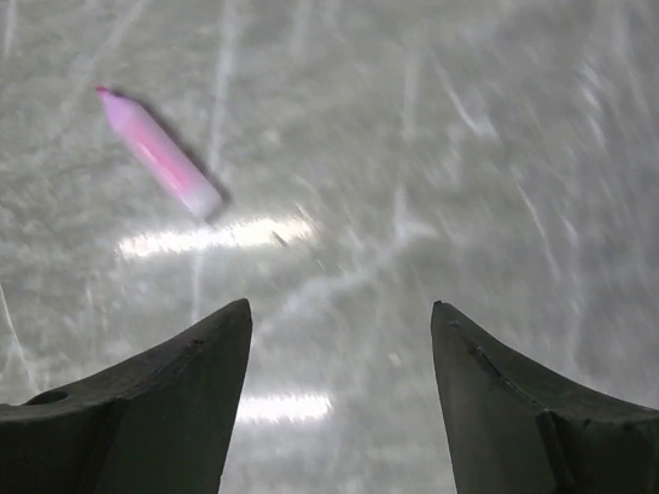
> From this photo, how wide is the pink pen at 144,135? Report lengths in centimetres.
2.2 cm
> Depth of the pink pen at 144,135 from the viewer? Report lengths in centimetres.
27.7 cm
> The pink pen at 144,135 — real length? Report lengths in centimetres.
10.4 cm
